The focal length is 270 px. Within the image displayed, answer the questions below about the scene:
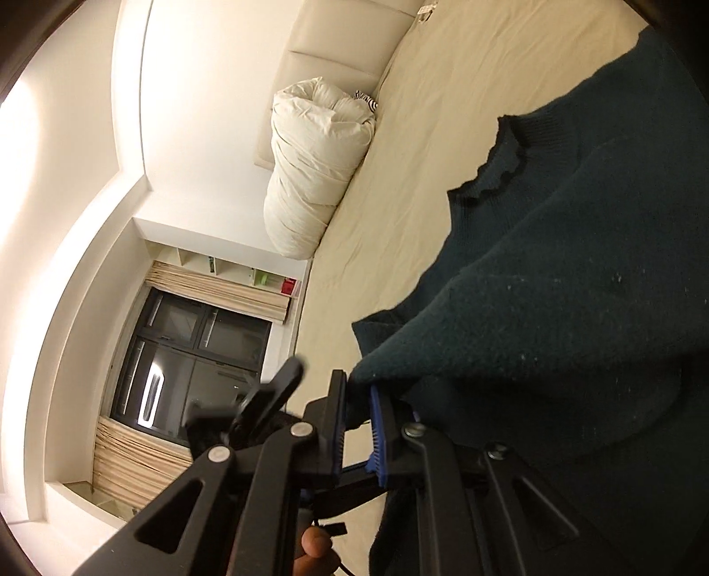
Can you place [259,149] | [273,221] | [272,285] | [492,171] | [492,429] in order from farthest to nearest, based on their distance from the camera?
1. [272,285]
2. [259,149]
3. [273,221]
4. [492,171]
5. [492,429]

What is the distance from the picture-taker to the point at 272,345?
2739 millimetres

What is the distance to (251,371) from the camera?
264.5 centimetres

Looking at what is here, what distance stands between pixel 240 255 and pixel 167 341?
1281 millimetres

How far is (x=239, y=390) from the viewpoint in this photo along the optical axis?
253.6 cm

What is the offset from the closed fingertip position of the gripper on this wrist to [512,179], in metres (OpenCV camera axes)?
(0.119, -0.135, 0.037)

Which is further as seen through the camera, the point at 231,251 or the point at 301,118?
the point at 231,251

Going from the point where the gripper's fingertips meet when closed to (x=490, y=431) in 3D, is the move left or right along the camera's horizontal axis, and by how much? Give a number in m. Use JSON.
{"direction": "right", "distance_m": 0.080}

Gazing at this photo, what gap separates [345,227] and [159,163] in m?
2.234

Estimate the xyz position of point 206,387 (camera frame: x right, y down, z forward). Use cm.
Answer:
(-153.3, 81.7, 241.0)

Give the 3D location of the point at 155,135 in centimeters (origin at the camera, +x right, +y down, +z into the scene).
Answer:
(-170.5, -146.4, 148.5)

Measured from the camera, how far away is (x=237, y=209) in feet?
7.271

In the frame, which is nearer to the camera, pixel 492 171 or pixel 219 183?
pixel 492 171

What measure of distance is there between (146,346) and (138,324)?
0.856 ft

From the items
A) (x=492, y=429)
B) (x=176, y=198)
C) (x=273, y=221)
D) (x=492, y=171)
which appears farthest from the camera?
(x=176, y=198)

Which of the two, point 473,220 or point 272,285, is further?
point 272,285

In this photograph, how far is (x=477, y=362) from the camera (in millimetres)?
89

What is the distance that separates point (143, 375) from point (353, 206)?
9.111ft

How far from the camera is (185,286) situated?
249.3cm

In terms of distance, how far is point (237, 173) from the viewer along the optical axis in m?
1.881

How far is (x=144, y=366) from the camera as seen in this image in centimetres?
218.5

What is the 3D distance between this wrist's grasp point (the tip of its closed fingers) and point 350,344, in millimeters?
381

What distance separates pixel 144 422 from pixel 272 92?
10.161ft

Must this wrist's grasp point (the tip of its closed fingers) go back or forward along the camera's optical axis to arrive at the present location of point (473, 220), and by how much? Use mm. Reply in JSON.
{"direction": "forward", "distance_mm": 68}

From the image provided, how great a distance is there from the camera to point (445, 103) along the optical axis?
349 mm

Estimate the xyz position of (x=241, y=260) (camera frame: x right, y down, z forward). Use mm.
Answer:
(-1051, -434, 2334)

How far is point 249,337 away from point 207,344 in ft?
1.575
